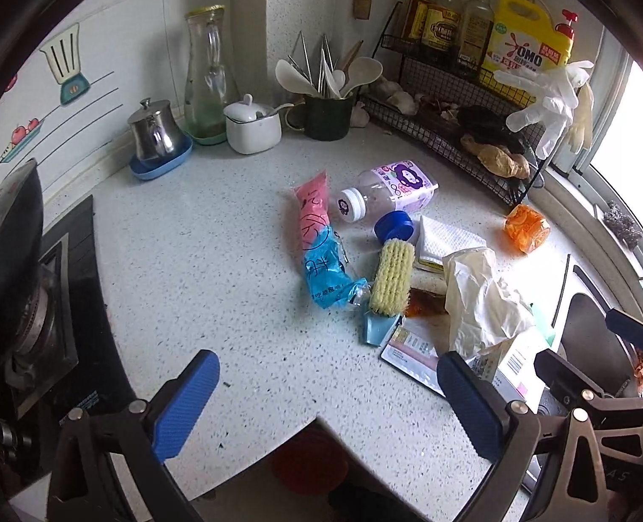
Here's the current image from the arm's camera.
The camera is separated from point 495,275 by 211 mm.
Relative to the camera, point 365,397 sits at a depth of 196 mm.
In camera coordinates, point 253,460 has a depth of 159 mm.
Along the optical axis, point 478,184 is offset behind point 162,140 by 64 mm.
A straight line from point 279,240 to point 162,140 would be 282 mm long.
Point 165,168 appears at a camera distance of 352 mm.
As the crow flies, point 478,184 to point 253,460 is 516 mm.
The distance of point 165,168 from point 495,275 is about 478 mm.
